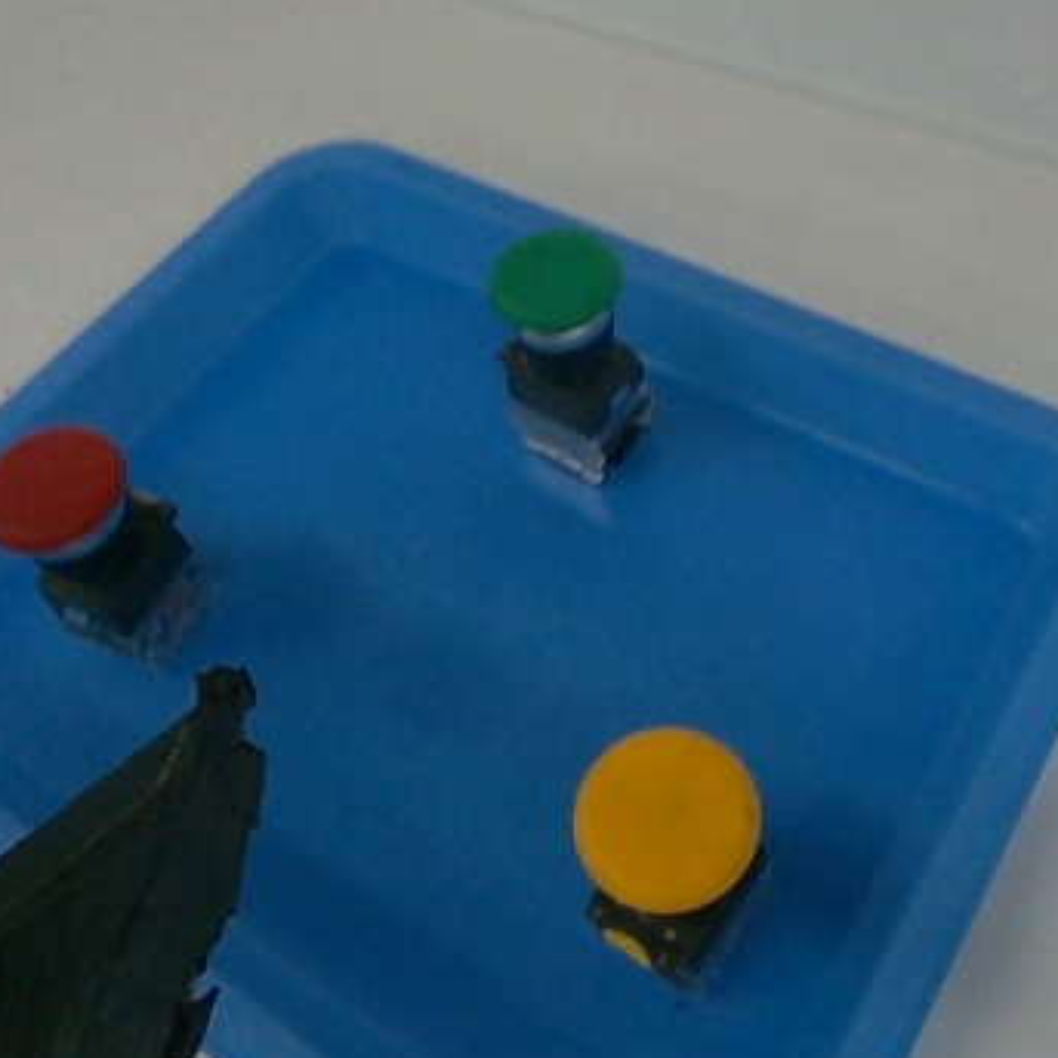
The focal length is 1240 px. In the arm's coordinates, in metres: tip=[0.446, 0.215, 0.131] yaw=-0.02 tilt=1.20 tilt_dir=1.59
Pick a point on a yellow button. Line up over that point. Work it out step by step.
Yellow button: at (670, 825)
Spot straight below the gripper: below the image
Error right in the image ≈ -0.018 m
Error up in the image ≈ 0.054 m
Image right, in the arm's axes = (cos(yaw), sin(yaw)) = (cos(-0.02), sin(-0.02)) = (1.000, -0.020)
Image up, in the arm's axes = (-sin(yaw), cos(yaw)) = (0.020, 1.000)
Move = error right · image right + error up · image up = -0.018 · (1.000, -0.020) + 0.054 · (0.020, 1.000) = (-0.017, 0.054) m
New position = tip + move = (0.446, 0.215) + (-0.017, 0.054) = (0.429, 0.269) m
Distance to move = √((-0.017)² + 0.054²) = 0.057 m
Lined up before the move (within 0.02 m)? 0.057 ≥ 0.02, so no
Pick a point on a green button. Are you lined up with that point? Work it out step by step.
Green button: at (562, 279)
Spot straight below the gripper: below the image
Error right in the image ≈ -0.048 m
Error up in the image ≈ 0.208 m
Image right, in the arm's axes = (cos(yaw), sin(yaw)) = (cos(-0.02), sin(-0.02)) = (1.000, -0.020)
Image up, in the arm's axes = (-sin(yaw), cos(yaw)) = (0.020, 1.000)
Move = error right · image right + error up · image up = -0.048 · (1.000, -0.020) + 0.208 · (0.020, 1.000) = (-0.044, 0.209) m
New position = tip + move = (0.446, 0.215) + (-0.044, 0.209) = (0.402, 0.424) m
Distance to move = √((-0.044)² + 0.209²) = 0.214 m
Lined up (within 0.02 m)? 0.214 ≥ 0.02, so no
